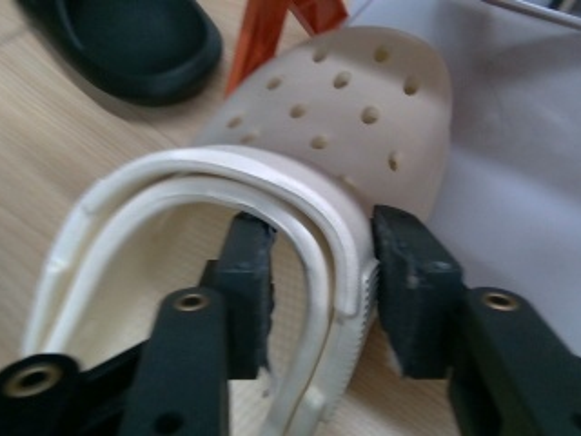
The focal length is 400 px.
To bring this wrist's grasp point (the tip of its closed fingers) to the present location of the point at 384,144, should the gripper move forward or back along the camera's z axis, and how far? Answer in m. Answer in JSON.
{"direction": "forward", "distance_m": 0.023}

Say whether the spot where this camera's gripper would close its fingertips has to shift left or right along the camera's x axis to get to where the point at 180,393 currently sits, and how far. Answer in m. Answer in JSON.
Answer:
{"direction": "left", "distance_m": 0.023}

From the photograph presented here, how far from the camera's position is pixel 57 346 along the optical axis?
10.7 cm

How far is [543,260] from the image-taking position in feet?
0.602

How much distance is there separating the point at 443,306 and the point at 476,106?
20.1 cm

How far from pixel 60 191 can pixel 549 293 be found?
0.255 metres

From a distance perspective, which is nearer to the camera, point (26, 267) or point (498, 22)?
point (26, 267)

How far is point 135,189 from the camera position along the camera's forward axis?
9.8 cm

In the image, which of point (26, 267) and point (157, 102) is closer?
point (26, 267)

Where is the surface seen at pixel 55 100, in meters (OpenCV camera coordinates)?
(-0.156, -0.078, 0.260)

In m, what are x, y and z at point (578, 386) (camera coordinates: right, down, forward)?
(0.038, 0.022, 0.051)

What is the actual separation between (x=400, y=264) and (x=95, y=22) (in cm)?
26.7

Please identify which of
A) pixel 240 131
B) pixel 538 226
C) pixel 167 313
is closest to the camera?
pixel 167 313

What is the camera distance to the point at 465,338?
0.069 meters

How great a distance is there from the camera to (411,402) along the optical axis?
0.540 feet

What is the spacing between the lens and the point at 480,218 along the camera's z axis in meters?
0.197

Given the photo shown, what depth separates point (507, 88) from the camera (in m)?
0.244

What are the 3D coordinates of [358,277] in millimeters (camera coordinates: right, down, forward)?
(15, 13, 86)

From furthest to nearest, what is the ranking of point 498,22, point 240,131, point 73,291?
point 498,22 → point 240,131 → point 73,291

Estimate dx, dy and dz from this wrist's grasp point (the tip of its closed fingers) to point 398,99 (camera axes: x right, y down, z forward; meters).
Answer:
(0.033, -0.052, 0.039)

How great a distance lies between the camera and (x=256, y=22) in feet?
0.649

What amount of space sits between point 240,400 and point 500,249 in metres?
0.137

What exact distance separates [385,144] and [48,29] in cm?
25.2

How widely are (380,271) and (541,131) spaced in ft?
0.627

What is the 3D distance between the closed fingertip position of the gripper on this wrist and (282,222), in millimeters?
27

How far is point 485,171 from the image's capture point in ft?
0.694
